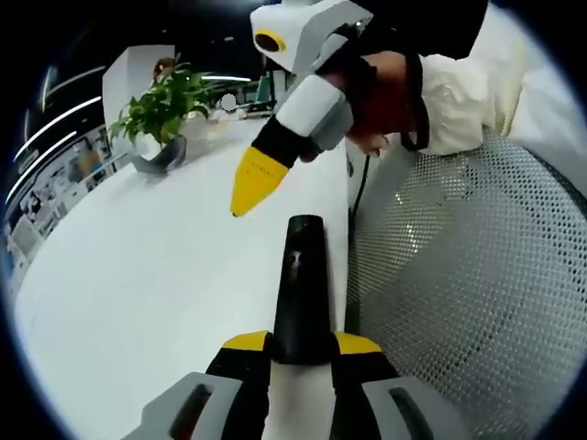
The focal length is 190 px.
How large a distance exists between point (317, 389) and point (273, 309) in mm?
70

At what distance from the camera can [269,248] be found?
0.193 m

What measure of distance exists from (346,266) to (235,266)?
0.342ft

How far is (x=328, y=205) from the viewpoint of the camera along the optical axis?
0.252 metres

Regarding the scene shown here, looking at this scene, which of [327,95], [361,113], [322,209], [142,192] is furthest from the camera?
[142,192]

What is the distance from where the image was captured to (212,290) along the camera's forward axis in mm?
153

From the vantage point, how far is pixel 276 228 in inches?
8.55

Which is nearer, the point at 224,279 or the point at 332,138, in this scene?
the point at 332,138

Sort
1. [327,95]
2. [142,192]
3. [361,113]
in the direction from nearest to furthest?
[327,95], [361,113], [142,192]

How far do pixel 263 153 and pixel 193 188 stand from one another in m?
0.294

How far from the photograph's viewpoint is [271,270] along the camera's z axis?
171 mm

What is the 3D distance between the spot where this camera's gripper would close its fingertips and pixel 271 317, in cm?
2.8

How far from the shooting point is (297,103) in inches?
2.93

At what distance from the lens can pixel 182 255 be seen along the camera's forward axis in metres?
0.185

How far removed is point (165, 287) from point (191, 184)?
0.249 m

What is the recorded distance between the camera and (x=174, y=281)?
0.157m

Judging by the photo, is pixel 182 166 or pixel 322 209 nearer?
pixel 322 209

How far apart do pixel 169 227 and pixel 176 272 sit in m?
0.094

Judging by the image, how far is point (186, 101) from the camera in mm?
377

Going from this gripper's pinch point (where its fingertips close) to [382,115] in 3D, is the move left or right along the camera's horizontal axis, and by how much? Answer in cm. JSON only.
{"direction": "right", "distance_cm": 5.2}

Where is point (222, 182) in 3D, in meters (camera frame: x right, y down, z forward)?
(-0.147, -0.095, 0.322)

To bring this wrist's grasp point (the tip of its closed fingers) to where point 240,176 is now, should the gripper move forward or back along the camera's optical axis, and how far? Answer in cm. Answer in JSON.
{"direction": "back", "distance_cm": 2.6}

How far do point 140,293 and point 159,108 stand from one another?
50.7 cm

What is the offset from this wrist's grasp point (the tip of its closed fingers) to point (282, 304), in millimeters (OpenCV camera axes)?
(-11, -3, 1)

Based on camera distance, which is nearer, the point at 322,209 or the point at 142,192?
the point at 322,209

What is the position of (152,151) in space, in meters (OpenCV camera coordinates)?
(-0.472, -0.261, 0.428)

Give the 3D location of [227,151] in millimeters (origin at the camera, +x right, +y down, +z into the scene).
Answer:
(-220, -240, 491)
